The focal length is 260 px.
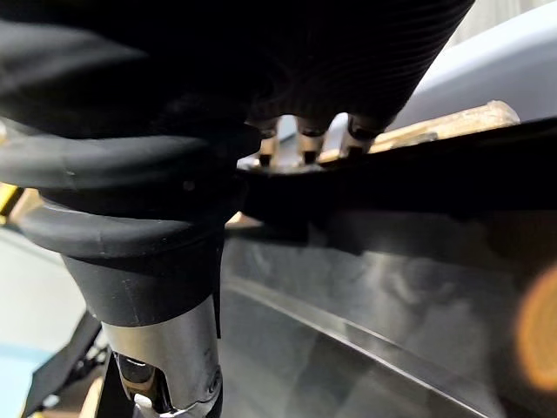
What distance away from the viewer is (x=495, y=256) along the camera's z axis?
7.6 centimetres

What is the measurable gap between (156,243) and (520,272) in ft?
0.31

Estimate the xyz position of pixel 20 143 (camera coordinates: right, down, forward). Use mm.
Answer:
(-48, -14, 49)

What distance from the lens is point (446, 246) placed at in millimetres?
86

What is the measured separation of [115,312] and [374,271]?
92 millimetres

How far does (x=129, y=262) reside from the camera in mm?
61

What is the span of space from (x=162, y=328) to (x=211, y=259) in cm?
2.3

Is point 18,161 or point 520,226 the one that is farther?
point 520,226

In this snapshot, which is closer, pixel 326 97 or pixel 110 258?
pixel 110 258

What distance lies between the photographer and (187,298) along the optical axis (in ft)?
0.24

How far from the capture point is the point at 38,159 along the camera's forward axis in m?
0.05

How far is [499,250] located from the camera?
0.245 ft

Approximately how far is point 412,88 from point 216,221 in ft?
0.26

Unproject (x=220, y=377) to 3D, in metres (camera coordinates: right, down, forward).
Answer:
(-0.019, 0.060, 0.100)

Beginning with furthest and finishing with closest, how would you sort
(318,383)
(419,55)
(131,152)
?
(318,383), (419,55), (131,152)

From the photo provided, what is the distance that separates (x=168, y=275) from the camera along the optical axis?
6.7cm

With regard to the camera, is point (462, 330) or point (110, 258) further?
point (462, 330)

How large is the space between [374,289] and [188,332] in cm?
7.4

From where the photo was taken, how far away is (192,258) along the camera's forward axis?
7.0 centimetres

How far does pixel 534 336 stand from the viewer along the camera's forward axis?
0.224ft

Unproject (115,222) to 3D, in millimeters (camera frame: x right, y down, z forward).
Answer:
(-33, 1, 56)

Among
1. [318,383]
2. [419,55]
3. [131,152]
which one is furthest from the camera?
[318,383]
